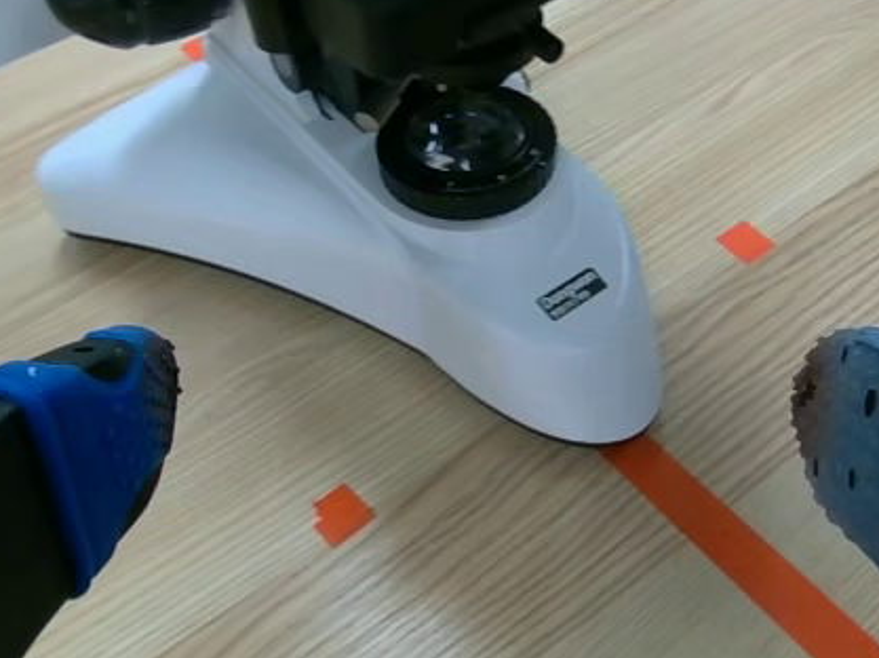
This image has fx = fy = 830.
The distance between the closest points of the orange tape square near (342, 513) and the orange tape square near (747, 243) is 19.6 cm.
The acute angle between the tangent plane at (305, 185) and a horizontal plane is 26 degrees.
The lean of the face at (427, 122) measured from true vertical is 85 degrees.
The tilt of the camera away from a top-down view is 39 degrees.
